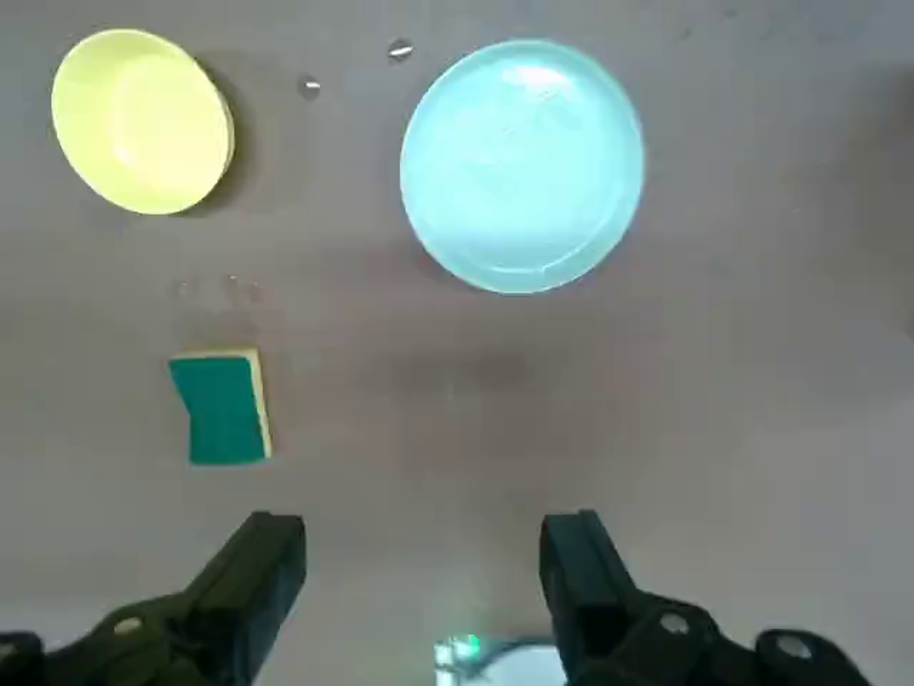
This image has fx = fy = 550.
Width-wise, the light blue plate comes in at 18 centimeters.
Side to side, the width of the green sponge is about 6 centimeters.
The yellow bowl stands 4 centimeters high.
